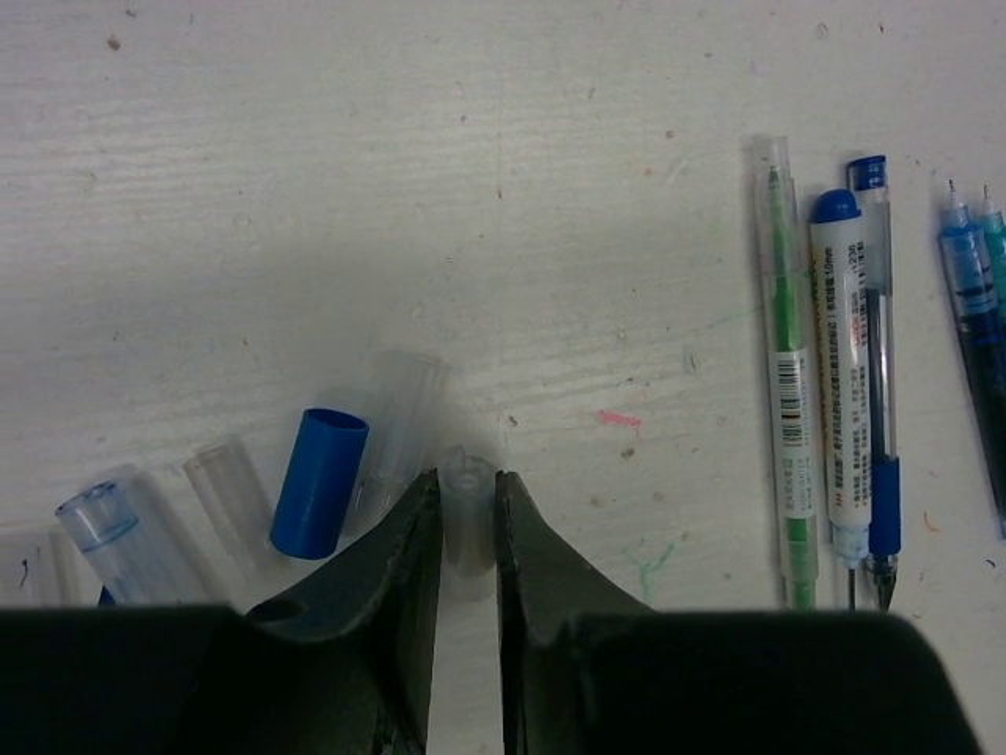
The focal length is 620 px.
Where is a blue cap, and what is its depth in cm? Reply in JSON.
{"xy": [326, 455], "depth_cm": 13.1}
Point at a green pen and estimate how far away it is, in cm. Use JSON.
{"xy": [780, 250], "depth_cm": 15.3}
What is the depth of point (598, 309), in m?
0.151
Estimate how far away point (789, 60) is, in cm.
14.9
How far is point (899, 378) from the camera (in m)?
0.176
